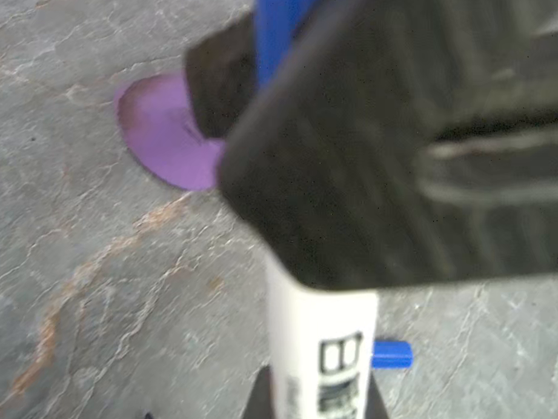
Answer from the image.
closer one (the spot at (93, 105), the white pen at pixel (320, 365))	the white pen at pixel (320, 365)
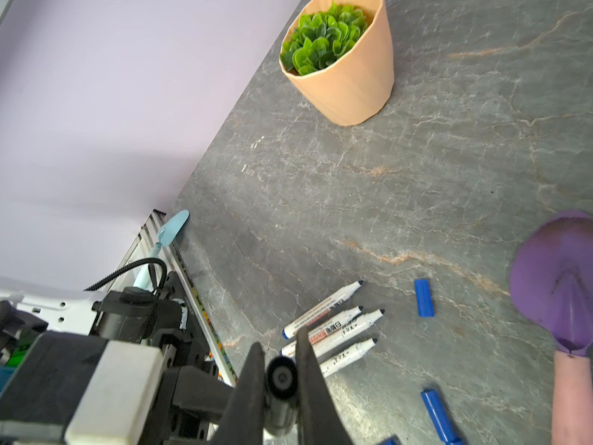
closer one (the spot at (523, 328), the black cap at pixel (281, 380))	the black cap at pixel (281, 380)
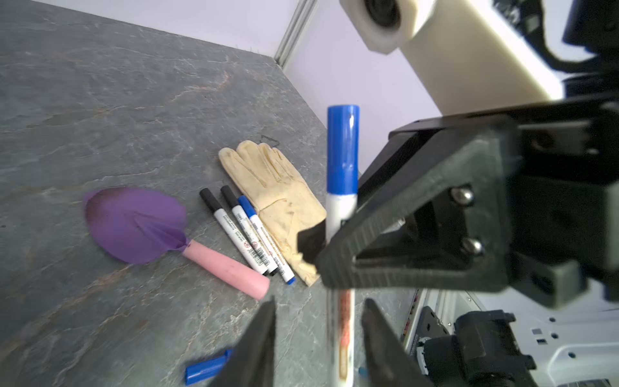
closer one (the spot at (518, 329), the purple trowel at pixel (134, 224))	the purple trowel at pixel (134, 224)
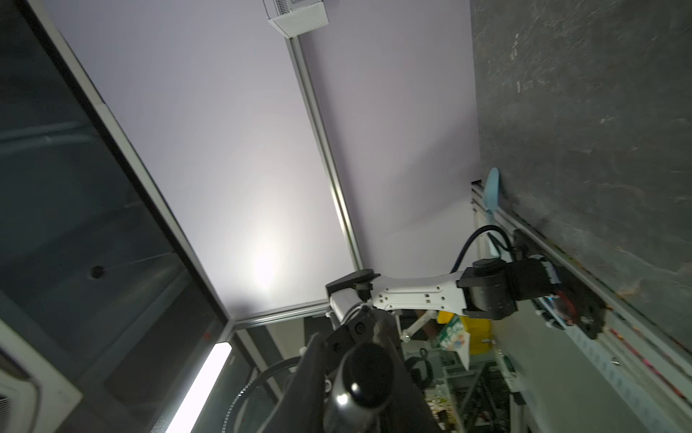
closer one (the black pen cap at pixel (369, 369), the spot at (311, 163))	the black pen cap at pixel (369, 369)
